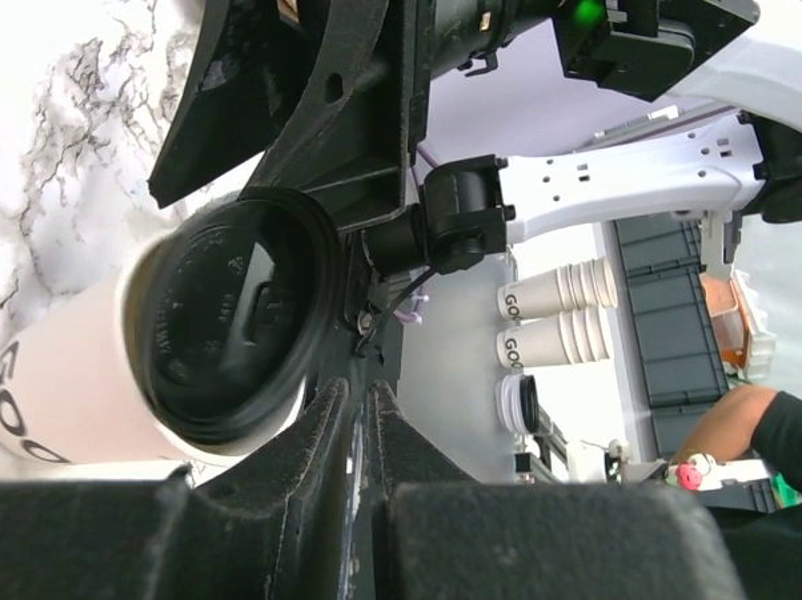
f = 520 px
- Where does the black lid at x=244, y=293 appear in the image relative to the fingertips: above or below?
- In the image, the black lid at x=244, y=293 is above the fingertips.
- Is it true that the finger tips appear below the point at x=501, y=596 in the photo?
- No.
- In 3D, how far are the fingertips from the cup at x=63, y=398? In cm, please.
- About 10.4 cm.
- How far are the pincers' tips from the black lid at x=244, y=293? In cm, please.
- Looks like 6.5 cm.
